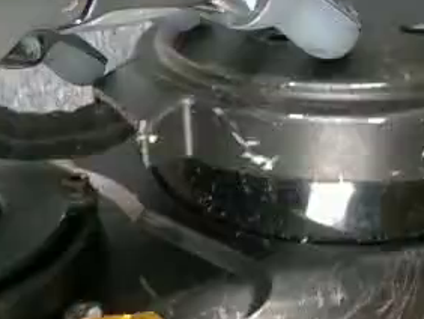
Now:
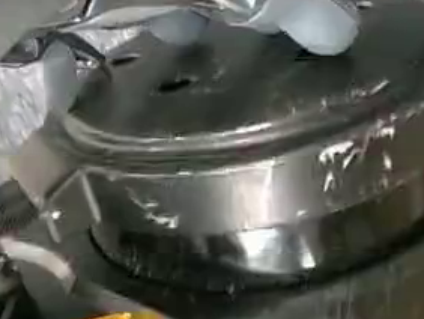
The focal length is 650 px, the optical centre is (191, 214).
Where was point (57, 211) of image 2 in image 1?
[155, 135]
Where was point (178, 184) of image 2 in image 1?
[286, 126]
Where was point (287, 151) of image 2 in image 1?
[396, 111]
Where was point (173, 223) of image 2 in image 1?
[270, 164]
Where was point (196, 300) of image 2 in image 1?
[269, 243]
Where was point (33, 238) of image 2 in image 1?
[105, 164]
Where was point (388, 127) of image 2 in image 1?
out of view
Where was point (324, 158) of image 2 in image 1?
out of view
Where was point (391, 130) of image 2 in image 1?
out of view
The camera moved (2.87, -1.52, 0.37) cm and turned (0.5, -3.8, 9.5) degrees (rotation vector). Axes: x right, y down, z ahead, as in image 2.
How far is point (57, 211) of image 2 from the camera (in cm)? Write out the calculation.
Match in image 1: (155, 135)
Lens distortion: small
With the camera's turn undone = (155, 135) rotated by (-0.5, 3.8, -9.5) degrees = (186, 144)
Shift in x = 186 - 57 = 129 px
Pixels from centre = 186 - 191 = -5 px
Depth = (focal length * move right - pixels from centre * move ahead) / shift = (650 * 2.87 - (-5) * 0.37) / 129 = (1865.5 - (-1.85)) / 129 = 1867.35 / 129 = 14.5 cm
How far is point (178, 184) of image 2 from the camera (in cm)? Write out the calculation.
Match in image 1: (286, 126)
Lens distortion: small
With the camera's turn undone = (286, 126) rotated by (-0.5, 3.8, -9.5) degrees = (315, 113)
Shift in x = 315 - 178 = 137 px
Pixels from centre = 315 - 191 = 124 px
Depth = (focal length * move right - pixels from centre * move ahead) / shift = (650 * 2.87 - 124 * 0.37) / 137 = (1865.5 - 45.88) / 137 = 1819.62 / 137 = 13.3 cm
